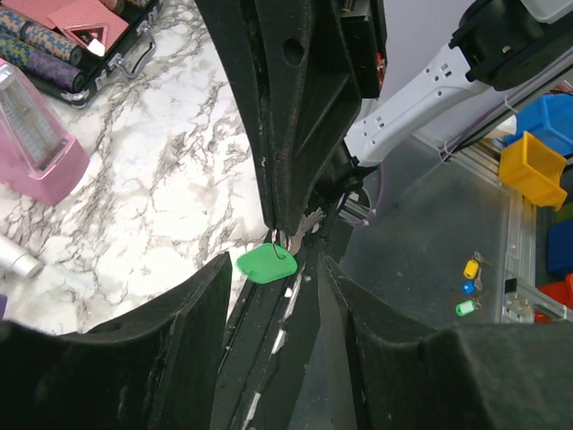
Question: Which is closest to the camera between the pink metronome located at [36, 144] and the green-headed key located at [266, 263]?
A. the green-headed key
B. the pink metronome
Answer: A. the green-headed key

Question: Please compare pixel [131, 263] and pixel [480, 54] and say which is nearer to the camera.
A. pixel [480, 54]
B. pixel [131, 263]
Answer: A. pixel [480, 54]

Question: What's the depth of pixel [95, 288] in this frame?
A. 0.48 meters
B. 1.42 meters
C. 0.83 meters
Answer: A. 0.48 meters

